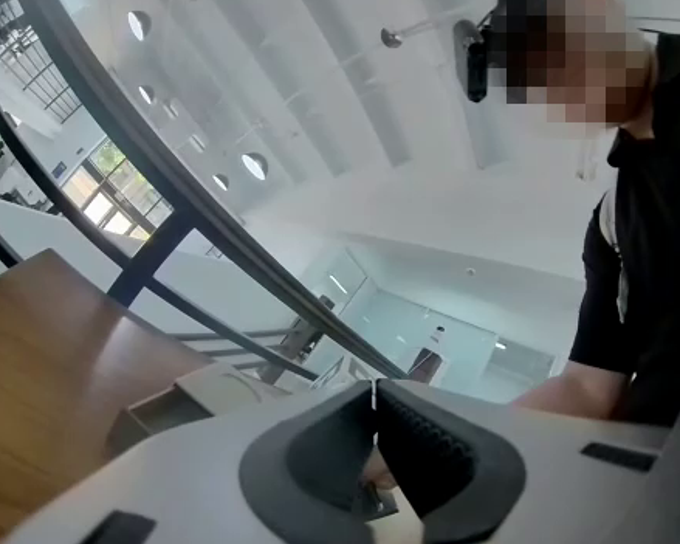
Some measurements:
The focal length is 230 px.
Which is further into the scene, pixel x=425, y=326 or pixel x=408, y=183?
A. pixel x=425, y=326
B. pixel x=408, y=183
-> A. pixel x=425, y=326
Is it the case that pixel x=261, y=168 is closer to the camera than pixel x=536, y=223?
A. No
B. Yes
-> A. No
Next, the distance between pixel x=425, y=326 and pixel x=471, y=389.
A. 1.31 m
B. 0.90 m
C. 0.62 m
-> A. 1.31 m
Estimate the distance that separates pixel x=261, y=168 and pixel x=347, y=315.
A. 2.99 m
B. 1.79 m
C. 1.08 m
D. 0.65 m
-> A. 2.99 m
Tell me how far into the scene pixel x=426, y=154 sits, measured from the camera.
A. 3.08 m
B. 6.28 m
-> A. 3.08 m
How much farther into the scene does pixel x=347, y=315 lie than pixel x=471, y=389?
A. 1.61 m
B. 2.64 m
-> A. 1.61 m
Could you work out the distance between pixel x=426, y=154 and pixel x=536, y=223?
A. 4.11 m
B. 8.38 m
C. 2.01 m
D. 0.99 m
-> C. 2.01 m
